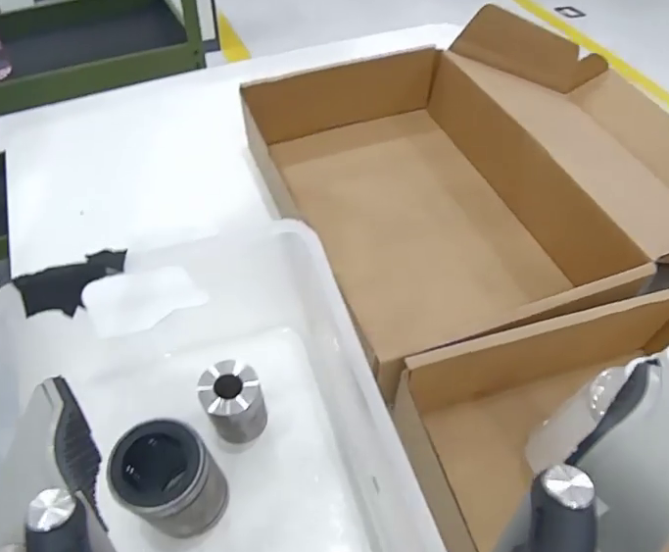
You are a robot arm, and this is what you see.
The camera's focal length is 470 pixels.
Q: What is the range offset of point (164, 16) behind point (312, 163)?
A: The difference in camera distance, point (164, 16) minus point (312, 163), is 675 mm.
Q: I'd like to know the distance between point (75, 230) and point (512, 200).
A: The actual distance between point (75, 230) and point (512, 200) is close to 402 mm.
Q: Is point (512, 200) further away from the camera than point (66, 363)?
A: Yes
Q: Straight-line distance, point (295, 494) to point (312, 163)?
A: The actual distance between point (295, 494) and point (312, 163) is close to 325 mm.
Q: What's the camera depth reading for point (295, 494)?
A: The estimated depth of point (295, 494) from the camera is 283 mm.
